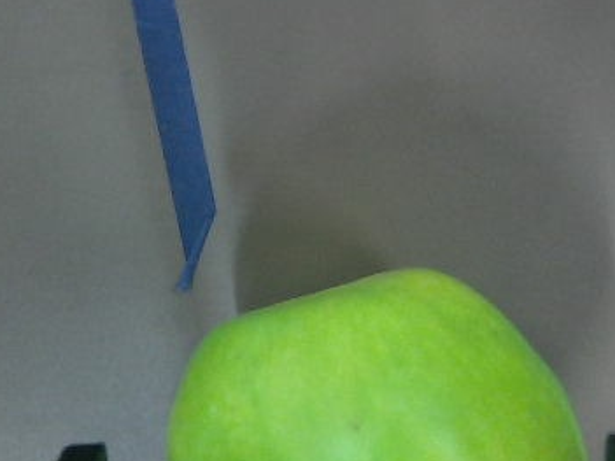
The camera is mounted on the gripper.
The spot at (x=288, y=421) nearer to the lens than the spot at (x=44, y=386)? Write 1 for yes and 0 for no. 1
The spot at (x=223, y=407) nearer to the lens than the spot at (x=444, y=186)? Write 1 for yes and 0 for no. 1
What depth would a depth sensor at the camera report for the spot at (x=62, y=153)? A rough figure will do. About 7 inches
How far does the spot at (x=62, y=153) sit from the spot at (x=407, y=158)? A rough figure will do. About 3 inches
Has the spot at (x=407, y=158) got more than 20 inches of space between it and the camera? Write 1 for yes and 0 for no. 0
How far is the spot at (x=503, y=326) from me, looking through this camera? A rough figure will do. About 7 inches
